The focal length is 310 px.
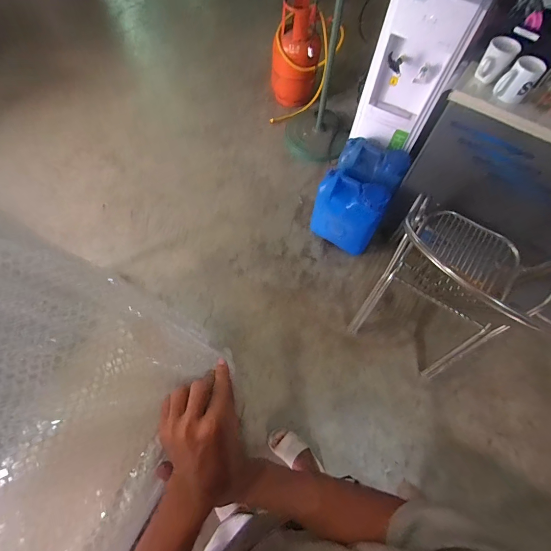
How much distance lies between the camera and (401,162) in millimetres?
1616

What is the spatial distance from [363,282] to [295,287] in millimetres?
376

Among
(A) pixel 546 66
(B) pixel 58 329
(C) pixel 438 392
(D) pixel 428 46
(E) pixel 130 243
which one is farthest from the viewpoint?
(E) pixel 130 243

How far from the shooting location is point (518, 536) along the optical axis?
1193mm

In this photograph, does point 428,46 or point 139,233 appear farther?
point 139,233

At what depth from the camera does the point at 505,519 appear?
1233 millimetres

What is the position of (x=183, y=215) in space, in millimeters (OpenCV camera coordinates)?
(-580, -374, 1933)

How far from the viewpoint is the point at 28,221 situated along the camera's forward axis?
1760 mm

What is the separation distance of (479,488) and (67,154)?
310.6cm

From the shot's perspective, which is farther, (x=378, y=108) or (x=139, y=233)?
(x=139, y=233)

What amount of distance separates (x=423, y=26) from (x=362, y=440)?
1718mm

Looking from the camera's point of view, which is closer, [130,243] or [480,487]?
[480,487]

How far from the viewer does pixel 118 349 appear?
37.1cm

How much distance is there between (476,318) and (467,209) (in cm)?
60.7

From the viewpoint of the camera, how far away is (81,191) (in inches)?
79.06

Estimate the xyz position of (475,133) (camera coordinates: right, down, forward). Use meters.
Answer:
(0.704, -0.502, 1.085)

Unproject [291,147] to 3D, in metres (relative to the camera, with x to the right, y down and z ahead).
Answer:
(0.110, -0.884, 2.122)

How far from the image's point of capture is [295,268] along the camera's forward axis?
1749mm

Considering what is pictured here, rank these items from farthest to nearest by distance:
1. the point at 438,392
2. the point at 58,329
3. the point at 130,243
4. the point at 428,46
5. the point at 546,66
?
the point at 130,243, the point at 438,392, the point at 428,46, the point at 546,66, the point at 58,329

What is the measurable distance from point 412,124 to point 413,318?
97.5 cm

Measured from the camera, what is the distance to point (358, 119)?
1.628 meters

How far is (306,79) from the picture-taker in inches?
89.41

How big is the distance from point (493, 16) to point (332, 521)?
5.078 feet
